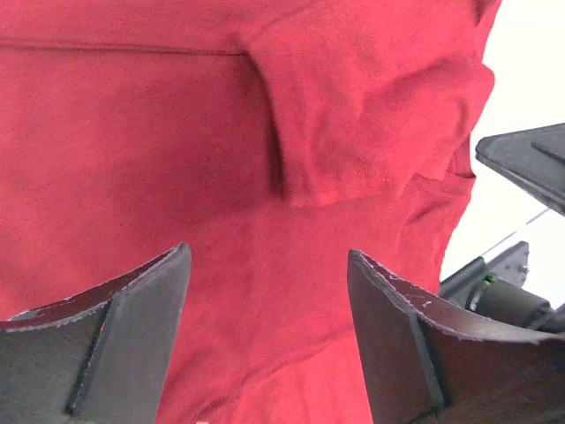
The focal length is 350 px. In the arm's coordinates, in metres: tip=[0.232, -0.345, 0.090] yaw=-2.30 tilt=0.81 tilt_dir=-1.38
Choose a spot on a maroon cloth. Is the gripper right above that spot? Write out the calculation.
Maroon cloth: pixel (275, 134)
Going straight down, the gripper lands at: (206, 215)
Offset right in the image ~ 0.047 m
Offset up in the image ~ 0.047 m
Image right, in the arm's axes = (cos(yaw), sin(yaw)) = (cos(-2.30), sin(-2.30)) = (-0.666, -0.746)
Image up, in the arm's axes = (-sin(yaw), cos(yaw)) = (0.746, -0.666)
Move = offset right * image right + offset up * image up = 0.047 * (-0.666, -0.746) + 0.047 * (0.746, -0.666) = (0.004, -0.066) m
Target = tip + move = (0.232, -0.345) + (0.004, -0.066) = (0.236, -0.411) m
Distance to move = sqrt(0.004**2 + (-0.066)**2) = 0.066 m
Lined up (within 0.02 m)? 0.066 >= 0.02, so no
